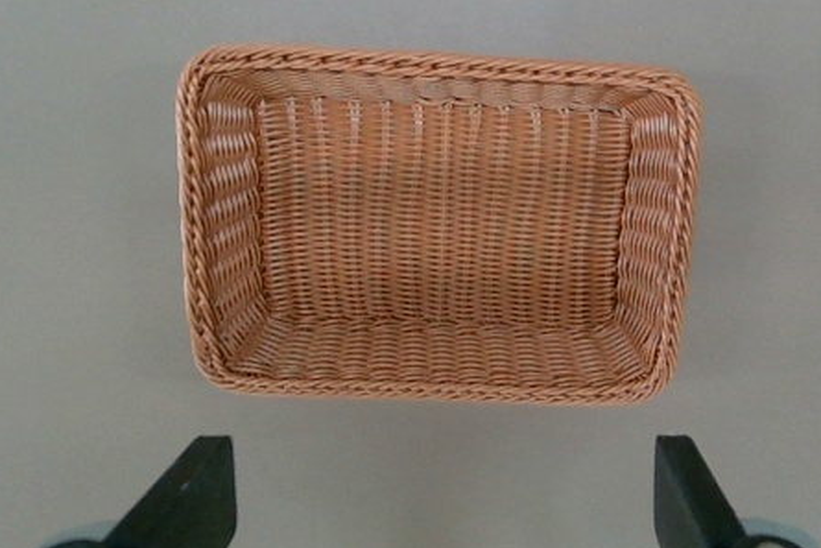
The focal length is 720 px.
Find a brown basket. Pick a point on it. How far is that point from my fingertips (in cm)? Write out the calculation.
Where the fingertips would meet: at (446, 451), depth ≈ 16.4 cm
Brown basket: at (414, 224), depth ≈ 53.9 cm
Forward = object depth − fingertip depth = 53.9 − 16.4 = 37.5 cm
Right of the fingertips ≈ -4.7 cm
Down from the fingertips ≈ -3.0 cm
Distance = √(forward² + right² + down²) = √(37.5² + (-4.7)² + (-3.0)²) = 37.9 cm
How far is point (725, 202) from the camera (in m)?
0.55
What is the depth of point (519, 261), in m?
0.55
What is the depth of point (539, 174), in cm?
53.5
